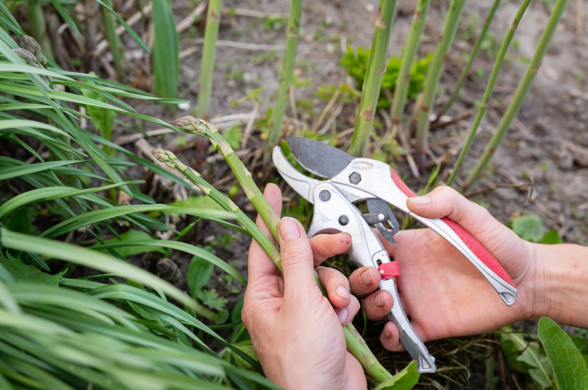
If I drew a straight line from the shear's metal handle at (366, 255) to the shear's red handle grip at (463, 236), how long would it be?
6 centimetres.
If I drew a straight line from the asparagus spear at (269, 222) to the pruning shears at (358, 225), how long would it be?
6 centimetres.
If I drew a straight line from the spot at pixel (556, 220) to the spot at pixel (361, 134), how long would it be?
26 centimetres.
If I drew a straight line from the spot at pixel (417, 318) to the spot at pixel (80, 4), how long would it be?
38 centimetres.
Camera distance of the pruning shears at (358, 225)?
34 centimetres.
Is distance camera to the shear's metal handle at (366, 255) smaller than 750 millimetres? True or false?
True.
